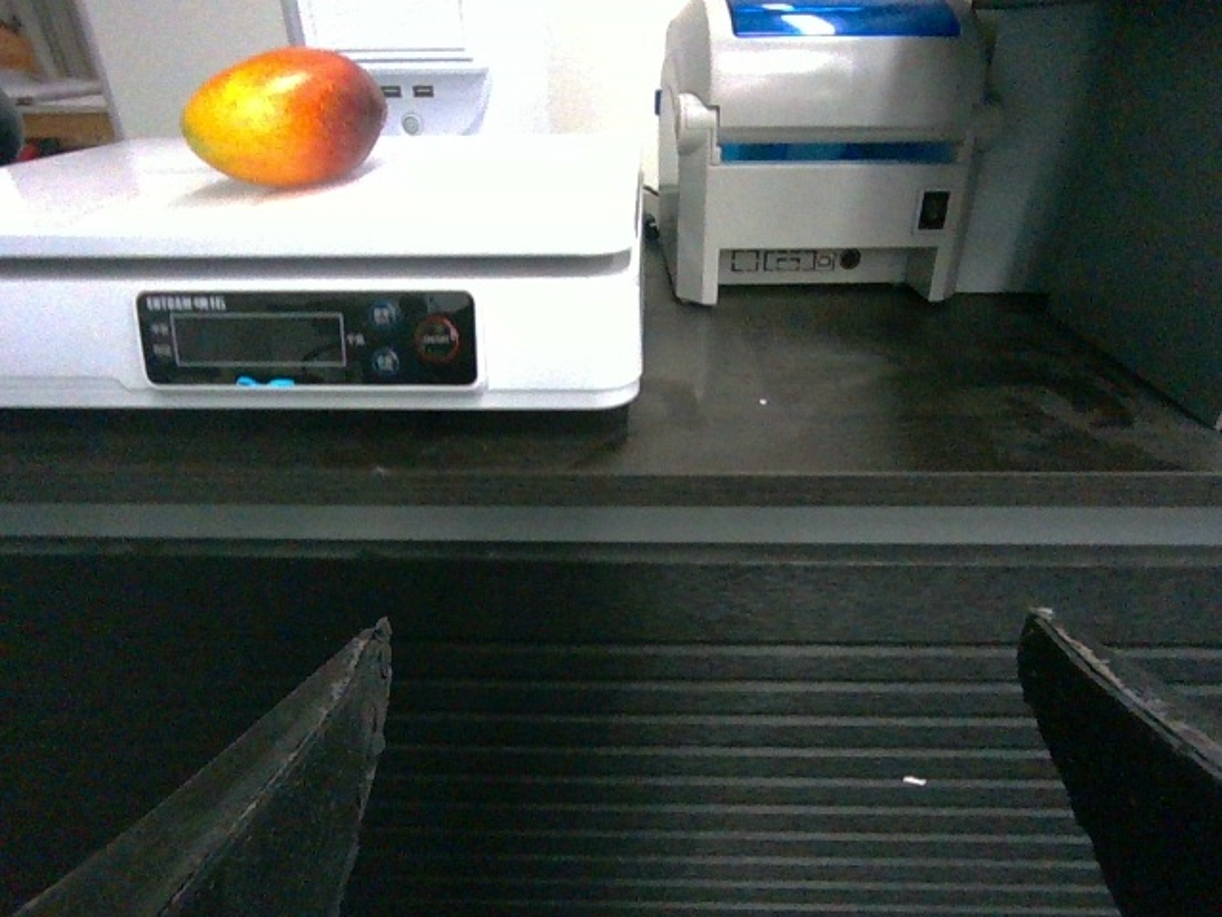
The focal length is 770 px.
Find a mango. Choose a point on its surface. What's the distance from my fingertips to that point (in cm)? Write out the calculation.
Where the fingertips would meet: at (694, 650), depth ~ 10.1 cm
Mango: at (294, 115), depth ~ 33.2 cm
Ahead = object depth - fingertip depth = 33.2 - 10.1 = 23.1 cm
Right of the fingertips ~ -15.2 cm
Down from the fingertips ~ -17.9 cm
Straight-line distance = sqrt(ahead**2 + right**2 + down**2) = sqrt(23.1**2 + (-15.2)**2 + (-17.9)**2) = 32.9 cm
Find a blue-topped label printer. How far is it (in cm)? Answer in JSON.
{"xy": [821, 123], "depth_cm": 42.4}
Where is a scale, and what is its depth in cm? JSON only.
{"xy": [461, 276], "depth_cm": 29.2}
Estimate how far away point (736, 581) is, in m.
0.328
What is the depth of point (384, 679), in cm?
10.0
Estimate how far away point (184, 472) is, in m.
0.308
